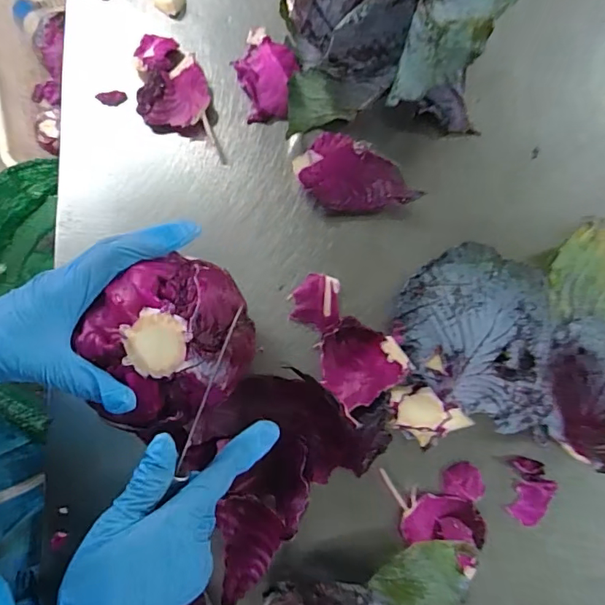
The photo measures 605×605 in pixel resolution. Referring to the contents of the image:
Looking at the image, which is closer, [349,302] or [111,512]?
[111,512]

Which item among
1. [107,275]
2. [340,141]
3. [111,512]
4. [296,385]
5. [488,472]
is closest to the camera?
[111,512]

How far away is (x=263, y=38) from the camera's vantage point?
1.644 ft

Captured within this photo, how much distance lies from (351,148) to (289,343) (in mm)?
203

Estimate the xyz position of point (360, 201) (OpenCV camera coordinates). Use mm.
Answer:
(57, -100, 482)

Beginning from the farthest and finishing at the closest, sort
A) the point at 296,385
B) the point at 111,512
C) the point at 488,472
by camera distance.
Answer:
the point at 488,472 > the point at 296,385 > the point at 111,512

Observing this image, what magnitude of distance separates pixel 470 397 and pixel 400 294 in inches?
4.31

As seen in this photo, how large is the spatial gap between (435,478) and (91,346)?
1.024 feet

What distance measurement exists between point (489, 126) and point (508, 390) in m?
0.274

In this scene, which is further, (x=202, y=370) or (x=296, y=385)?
(x=296, y=385)

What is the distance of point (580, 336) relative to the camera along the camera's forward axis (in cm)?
44.1

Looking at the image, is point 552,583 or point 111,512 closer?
point 111,512

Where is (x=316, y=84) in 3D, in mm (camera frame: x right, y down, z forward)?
(14, -216, 483)

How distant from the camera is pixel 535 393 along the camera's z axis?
38.2cm

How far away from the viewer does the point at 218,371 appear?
0.336m

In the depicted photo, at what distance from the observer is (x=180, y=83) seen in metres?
0.494

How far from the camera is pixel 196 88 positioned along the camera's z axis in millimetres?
492

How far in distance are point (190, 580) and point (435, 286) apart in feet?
1.007

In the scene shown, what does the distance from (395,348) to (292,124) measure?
0.243 meters

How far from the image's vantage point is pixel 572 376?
44.8 centimetres

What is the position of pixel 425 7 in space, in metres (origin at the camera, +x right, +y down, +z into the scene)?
(0.096, -0.230, 0.379)

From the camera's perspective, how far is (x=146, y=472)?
0.938 feet

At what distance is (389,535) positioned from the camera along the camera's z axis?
435mm
